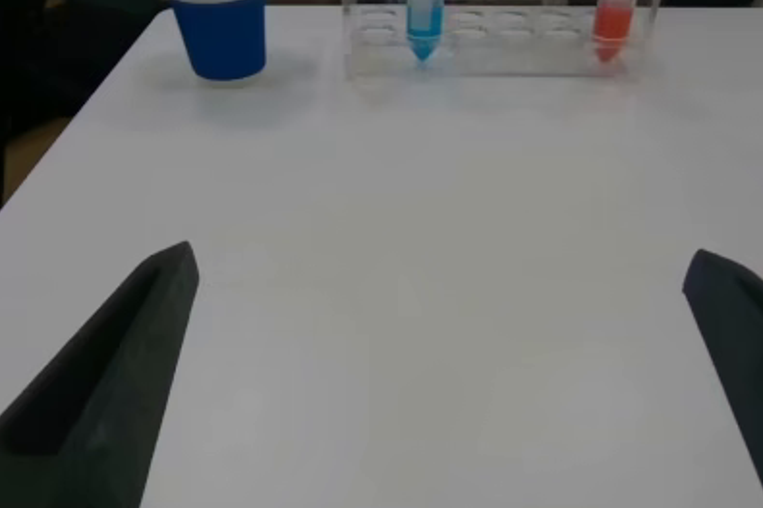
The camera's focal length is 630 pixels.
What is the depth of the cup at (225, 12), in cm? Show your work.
Physical span ≈ 6.3 cm
Opposite edges: (177, 14), (264, 12)
Span in the image = sqrt((264 - 177)^2 + (14 - 12)^2) = 87 px
Depth = focal length * physical span / span in the image = 630 * 6.3 / 87 = 45.6 cm
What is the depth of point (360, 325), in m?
0.31
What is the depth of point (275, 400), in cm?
27.5
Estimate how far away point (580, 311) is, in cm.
31.5
